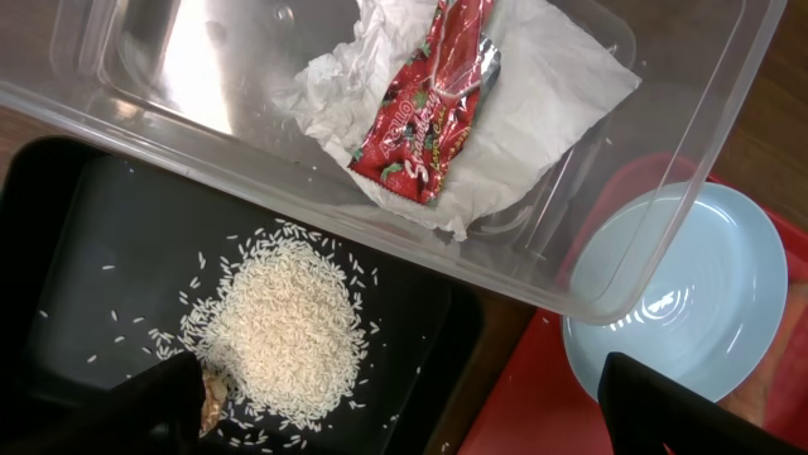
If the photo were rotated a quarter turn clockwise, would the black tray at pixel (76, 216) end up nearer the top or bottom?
top
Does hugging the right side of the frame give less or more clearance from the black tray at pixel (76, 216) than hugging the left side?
more
